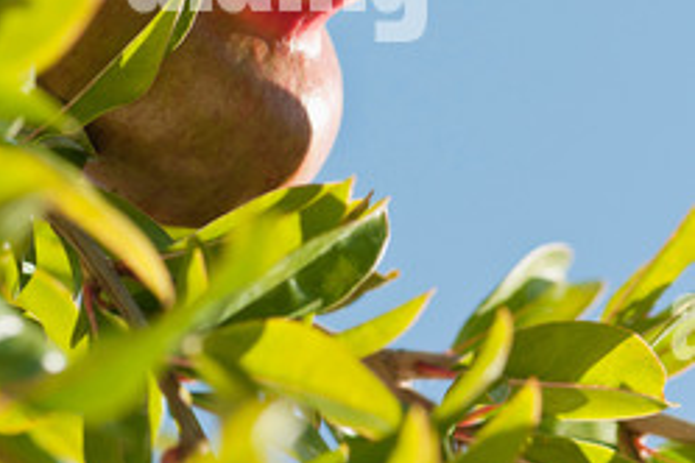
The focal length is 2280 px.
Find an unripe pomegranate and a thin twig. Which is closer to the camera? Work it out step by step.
Unripe pomegranate: at (238, 40), depth ~ 54.2 cm
Thin twig: at (135, 319), depth ~ 46.0 cm
Compare the depths: 46.0 < 54.2
Closer to the camera: thin twig
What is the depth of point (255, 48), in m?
0.54
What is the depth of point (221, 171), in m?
0.53
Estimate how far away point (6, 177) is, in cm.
34.4
